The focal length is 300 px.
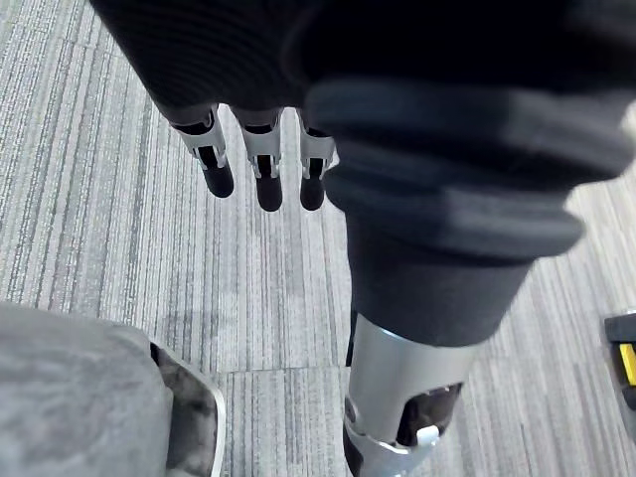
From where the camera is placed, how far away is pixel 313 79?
0.061 m

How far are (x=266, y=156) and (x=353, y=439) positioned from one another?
122mm

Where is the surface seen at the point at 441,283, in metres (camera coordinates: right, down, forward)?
(0.022, 0.007, 0.058)

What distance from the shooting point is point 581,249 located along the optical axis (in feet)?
2.909

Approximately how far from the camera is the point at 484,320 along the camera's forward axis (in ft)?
0.211

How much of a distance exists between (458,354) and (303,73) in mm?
68

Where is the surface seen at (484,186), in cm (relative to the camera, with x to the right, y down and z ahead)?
(2.8, -1.1, 5.4)

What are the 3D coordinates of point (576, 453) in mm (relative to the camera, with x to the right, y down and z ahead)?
(539, 439, 639)

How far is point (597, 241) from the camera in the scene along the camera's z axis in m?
0.950

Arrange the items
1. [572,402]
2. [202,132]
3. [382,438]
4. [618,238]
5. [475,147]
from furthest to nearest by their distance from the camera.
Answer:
[618,238]
[572,402]
[202,132]
[382,438]
[475,147]

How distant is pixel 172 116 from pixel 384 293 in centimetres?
8.9

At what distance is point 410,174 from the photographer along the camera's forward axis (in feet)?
0.186

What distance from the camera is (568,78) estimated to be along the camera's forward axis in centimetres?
4.6

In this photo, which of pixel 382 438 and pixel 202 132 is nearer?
pixel 382 438

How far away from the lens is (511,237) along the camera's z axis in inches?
2.17

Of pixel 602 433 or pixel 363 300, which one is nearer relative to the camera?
pixel 363 300

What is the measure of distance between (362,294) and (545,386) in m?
0.800

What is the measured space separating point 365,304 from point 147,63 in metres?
0.076

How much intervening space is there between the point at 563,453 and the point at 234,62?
2.921ft

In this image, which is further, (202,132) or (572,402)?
(572,402)

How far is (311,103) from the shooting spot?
0.064 metres

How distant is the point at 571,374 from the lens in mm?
703

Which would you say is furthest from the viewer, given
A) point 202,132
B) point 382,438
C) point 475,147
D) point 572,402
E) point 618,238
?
point 618,238
